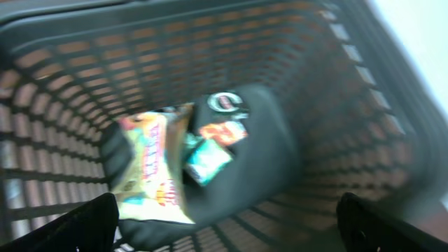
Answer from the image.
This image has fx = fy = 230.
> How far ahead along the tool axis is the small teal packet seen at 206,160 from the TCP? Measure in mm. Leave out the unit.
285
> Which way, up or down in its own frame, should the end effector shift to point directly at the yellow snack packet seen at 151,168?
down
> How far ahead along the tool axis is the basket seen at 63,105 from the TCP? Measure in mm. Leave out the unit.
205
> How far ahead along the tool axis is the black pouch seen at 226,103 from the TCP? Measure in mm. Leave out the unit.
352
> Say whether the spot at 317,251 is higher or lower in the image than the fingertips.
lower
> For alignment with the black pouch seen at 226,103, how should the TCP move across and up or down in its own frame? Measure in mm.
1 to the right; 86 down
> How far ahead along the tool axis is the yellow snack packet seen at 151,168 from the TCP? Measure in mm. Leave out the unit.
255
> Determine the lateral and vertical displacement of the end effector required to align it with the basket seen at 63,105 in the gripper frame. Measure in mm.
213 to the left; 33 down
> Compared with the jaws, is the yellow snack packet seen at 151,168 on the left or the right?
left
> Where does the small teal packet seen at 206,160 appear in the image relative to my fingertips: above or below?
above
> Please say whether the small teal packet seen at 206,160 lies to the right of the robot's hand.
no
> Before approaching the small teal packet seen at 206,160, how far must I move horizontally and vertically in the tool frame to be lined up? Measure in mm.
36 to the left; 174 down
